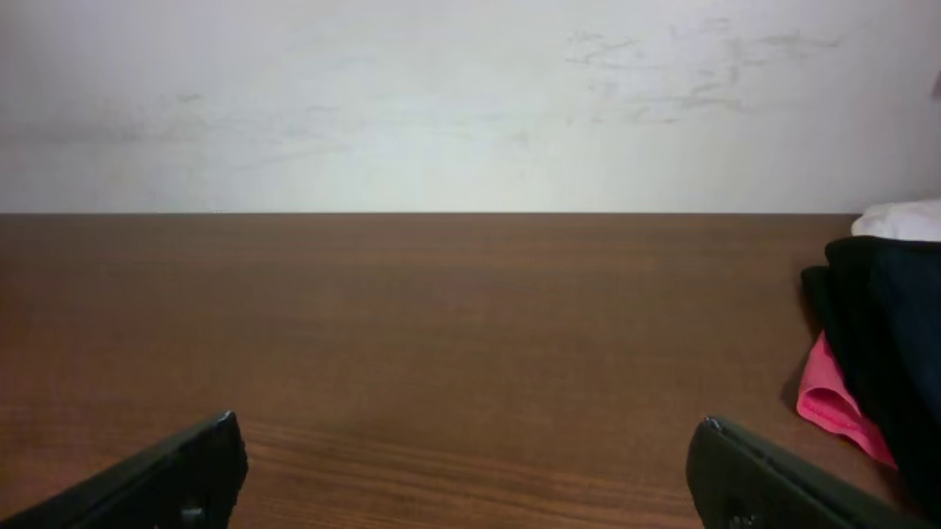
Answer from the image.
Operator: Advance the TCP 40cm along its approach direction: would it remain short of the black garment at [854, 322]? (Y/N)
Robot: N
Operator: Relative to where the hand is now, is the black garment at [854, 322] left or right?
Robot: Easy: right.
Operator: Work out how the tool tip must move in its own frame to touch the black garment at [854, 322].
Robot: Move the gripper 25.8cm right, 9.6cm down and 20.0cm forward.
